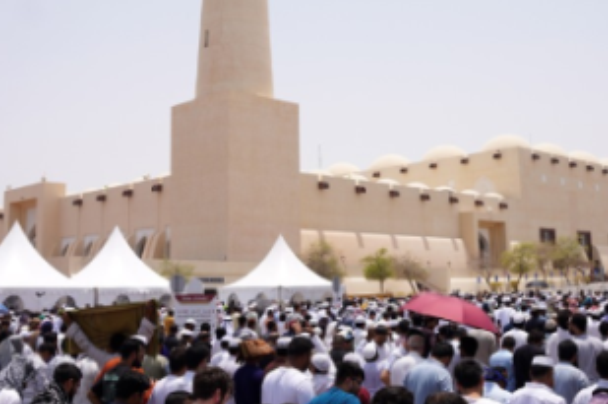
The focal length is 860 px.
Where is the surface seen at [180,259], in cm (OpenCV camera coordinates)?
(-699, 320, 4873)

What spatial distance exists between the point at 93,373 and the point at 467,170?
6315 cm

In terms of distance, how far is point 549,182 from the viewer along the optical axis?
68525 mm

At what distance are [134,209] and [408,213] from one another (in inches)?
734

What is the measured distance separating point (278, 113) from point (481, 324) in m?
41.7

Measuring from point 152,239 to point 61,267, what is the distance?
558 centimetres

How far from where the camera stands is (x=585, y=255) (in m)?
66.0

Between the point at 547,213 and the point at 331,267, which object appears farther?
the point at 547,213

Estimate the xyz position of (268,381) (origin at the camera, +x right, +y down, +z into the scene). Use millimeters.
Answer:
(-265, 1334, 6510)

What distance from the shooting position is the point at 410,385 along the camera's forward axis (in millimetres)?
6488

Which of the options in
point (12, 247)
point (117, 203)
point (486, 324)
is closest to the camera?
point (486, 324)

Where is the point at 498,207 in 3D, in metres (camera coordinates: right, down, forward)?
(14.55, 0.42, 64.43)

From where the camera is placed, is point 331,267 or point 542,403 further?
point 331,267

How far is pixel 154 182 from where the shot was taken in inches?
2120

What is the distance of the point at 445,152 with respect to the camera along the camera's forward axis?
238 feet

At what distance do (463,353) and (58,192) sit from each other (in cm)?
5648

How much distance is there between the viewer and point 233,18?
158ft

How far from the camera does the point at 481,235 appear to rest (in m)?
64.9

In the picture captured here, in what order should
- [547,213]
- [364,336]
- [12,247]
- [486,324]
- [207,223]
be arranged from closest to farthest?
[486,324]
[364,336]
[12,247]
[207,223]
[547,213]

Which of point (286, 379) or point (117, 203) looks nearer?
point (286, 379)

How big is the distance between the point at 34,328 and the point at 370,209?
4601 cm

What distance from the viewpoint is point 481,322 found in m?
8.67

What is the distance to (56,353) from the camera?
861cm
